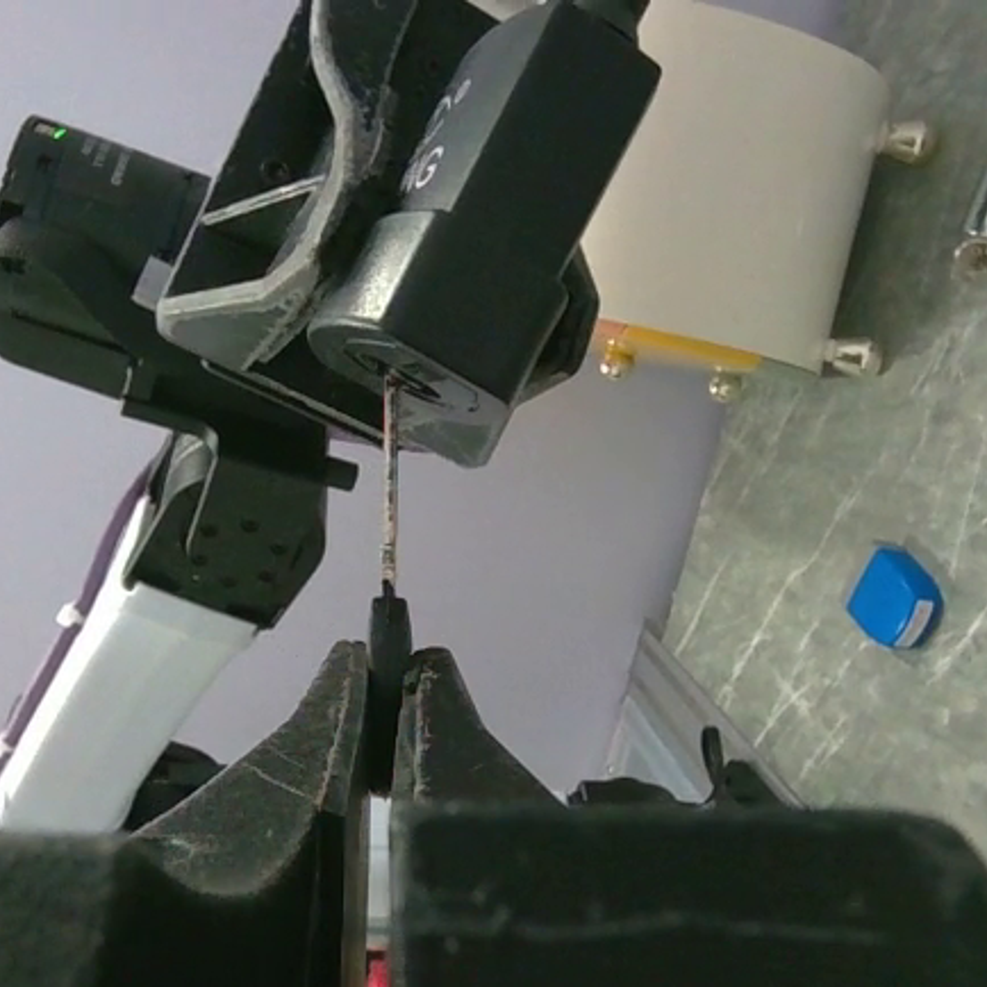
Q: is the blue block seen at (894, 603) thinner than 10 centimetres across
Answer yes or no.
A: Yes.
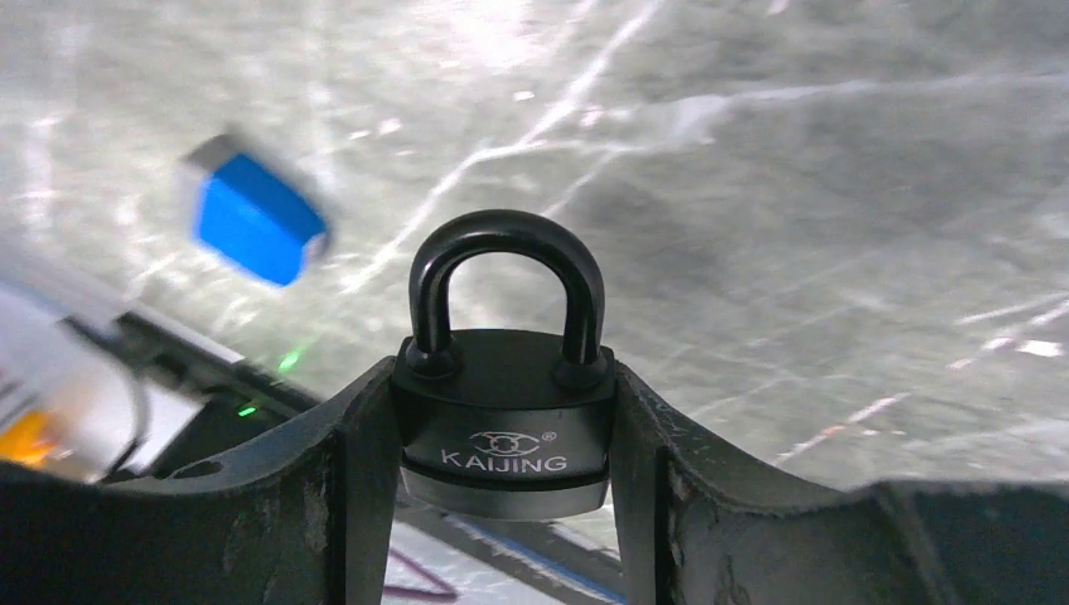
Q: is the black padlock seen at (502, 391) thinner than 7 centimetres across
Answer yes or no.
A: Yes.
